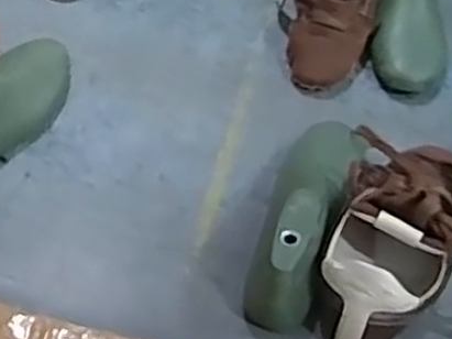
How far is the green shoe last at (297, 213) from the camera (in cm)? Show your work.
Endpoints: (336, 121), (263, 327)
True size ≈ 19.6 cm
Size in pixels = √((336 - 263)² + (327 - 121)²) = 219 px
Focal length ≈ 800 px
Depth = focal length × true size / size in pixels = 800 × 19.6 / 219 = 71.6 cm
